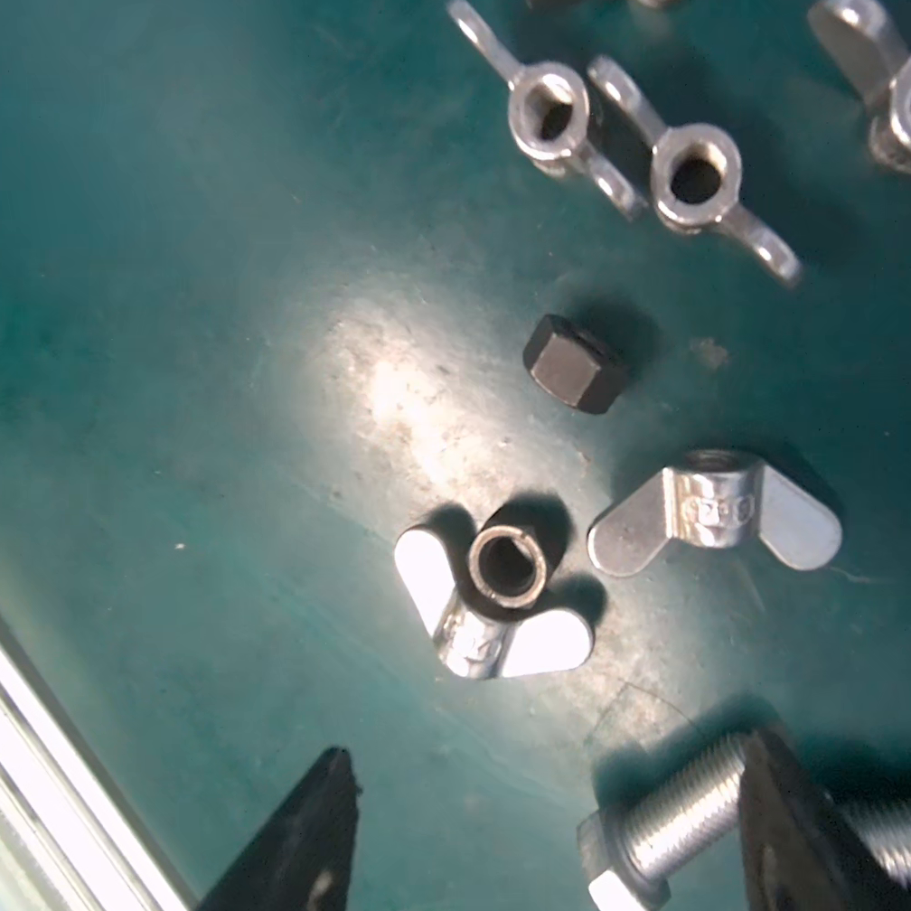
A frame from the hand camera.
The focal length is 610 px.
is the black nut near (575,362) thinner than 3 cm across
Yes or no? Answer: yes
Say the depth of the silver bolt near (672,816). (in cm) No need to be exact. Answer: 15 cm
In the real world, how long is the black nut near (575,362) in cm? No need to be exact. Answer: 2 cm
